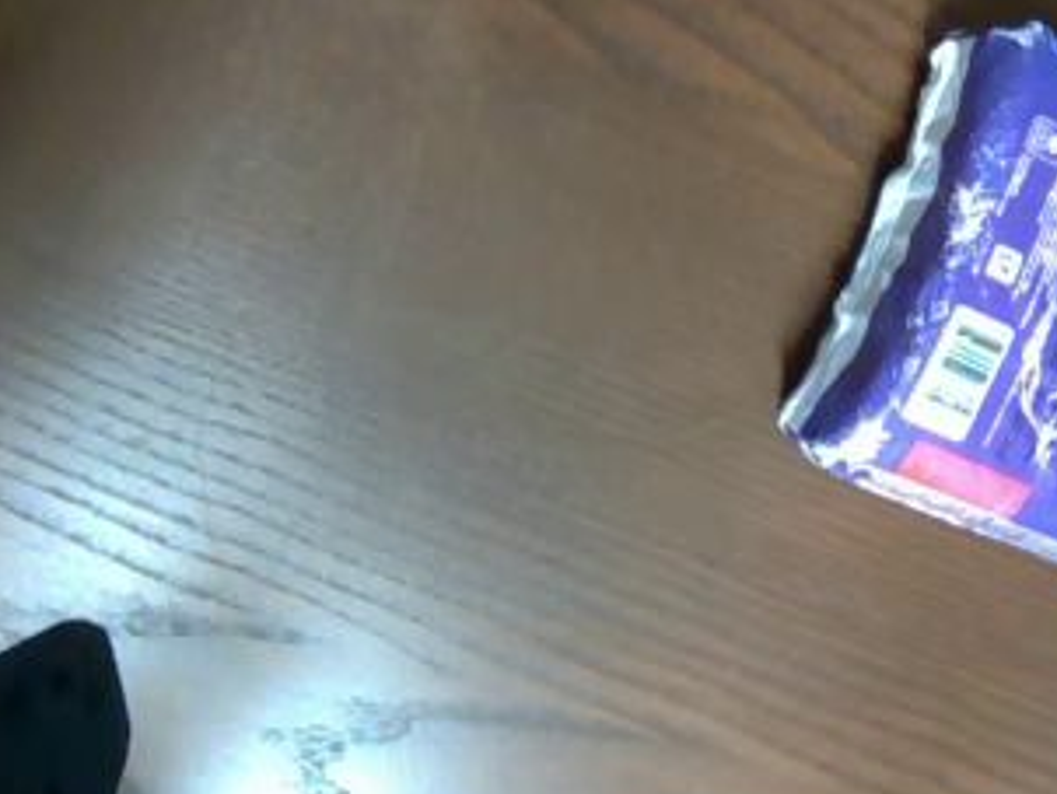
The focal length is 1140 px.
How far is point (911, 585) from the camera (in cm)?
36.5
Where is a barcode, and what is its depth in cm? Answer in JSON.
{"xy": [957, 379], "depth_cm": 29.6}
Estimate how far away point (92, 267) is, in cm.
29.6
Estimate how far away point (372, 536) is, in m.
0.322
